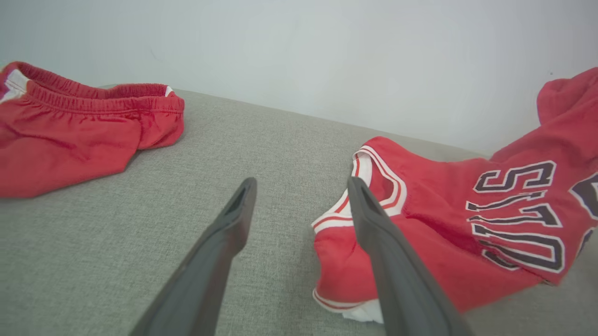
Prompt: checking depth order, pixel (282, 101) or pixel (166, 104) nearer the camera?
Response: Pretty sure it's pixel (166, 104).

Prompt: At what distance from the camera does pixel (62, 191) appear (centimeters)?
Response: Somewhere near 18.1 centimetres.

Prompt: How far away from the viewer does pixel (193, 218) sit (centimeters)?
Response: Approximately 18.8 centimetres.

Prompt: What is the direct line distance between pixel (193, 218) and pixel (188, 154) (centimeters)?
Response: The distance is about 9.1 centimetres.

